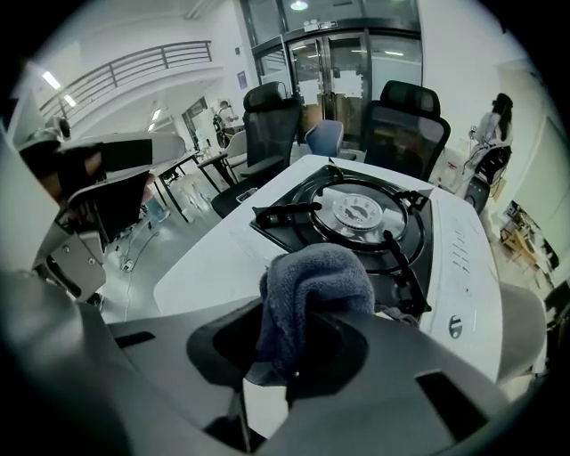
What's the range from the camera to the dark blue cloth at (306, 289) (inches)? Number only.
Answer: 3.2
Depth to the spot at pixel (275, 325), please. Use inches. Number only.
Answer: 3.1
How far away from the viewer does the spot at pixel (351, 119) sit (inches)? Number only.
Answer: 81.9
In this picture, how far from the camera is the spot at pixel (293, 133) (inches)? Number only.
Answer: 27.8
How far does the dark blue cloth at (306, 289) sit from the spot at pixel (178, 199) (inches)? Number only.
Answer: 119.5
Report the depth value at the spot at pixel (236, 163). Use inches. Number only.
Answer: 64.1
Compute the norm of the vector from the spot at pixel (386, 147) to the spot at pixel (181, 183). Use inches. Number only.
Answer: 95.5
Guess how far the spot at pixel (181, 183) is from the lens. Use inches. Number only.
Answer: 66.7
